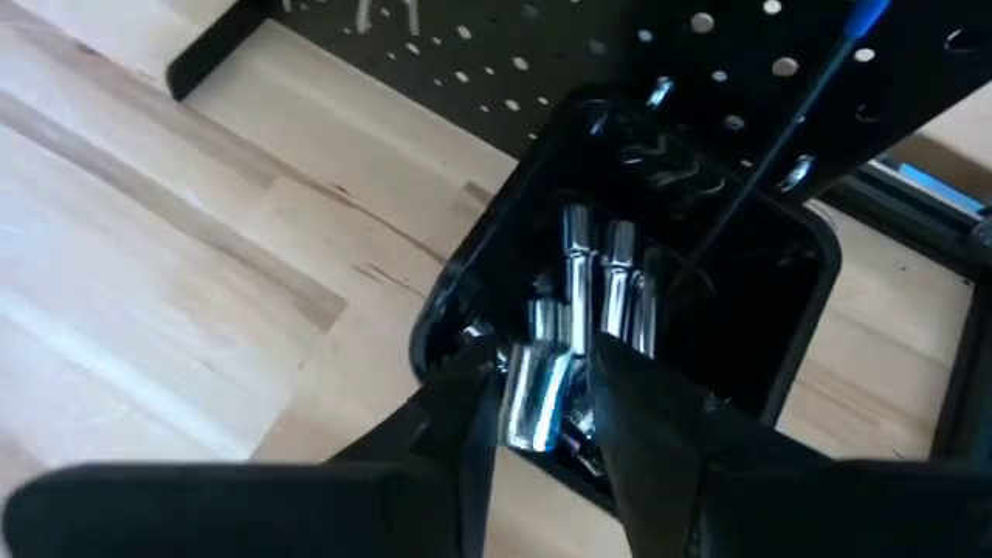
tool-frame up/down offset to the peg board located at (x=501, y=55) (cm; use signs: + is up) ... 7
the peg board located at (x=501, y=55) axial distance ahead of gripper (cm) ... 12
